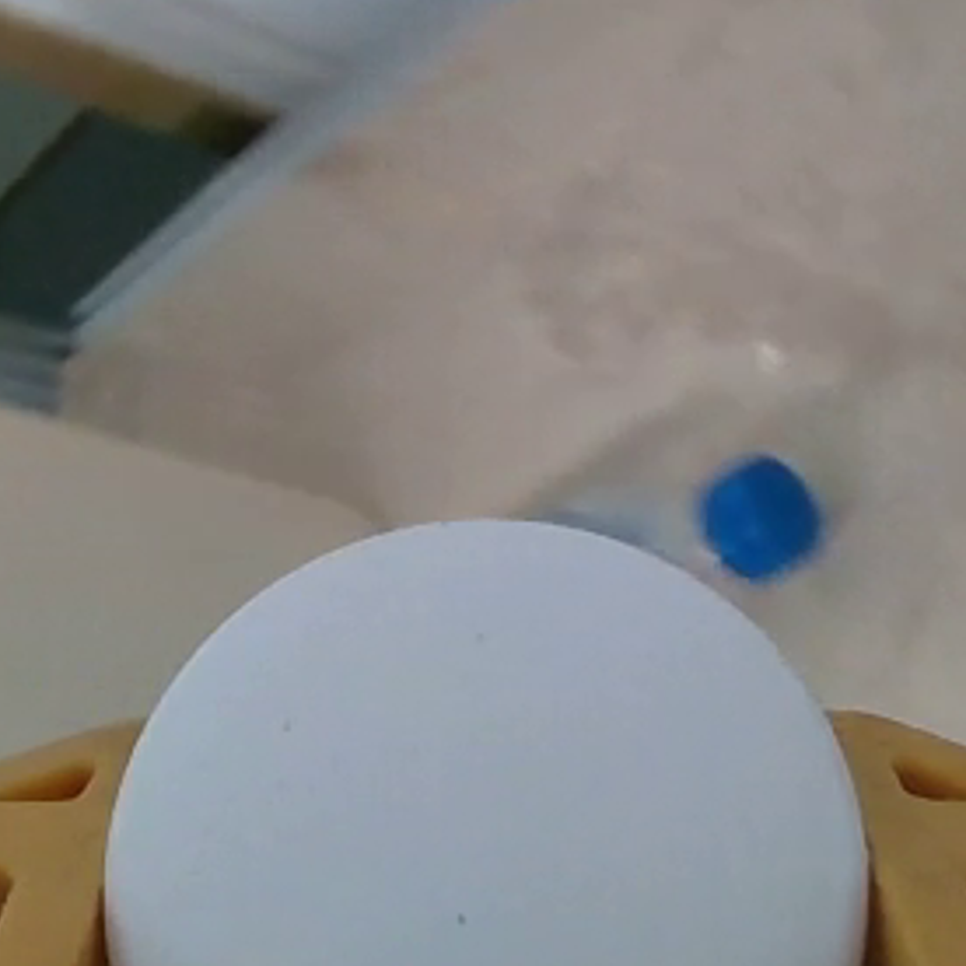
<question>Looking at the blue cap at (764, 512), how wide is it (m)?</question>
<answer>approx. 0.033 meters</answer>
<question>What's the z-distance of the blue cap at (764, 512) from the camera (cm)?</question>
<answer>approx. 36.8 centimeters</answer>
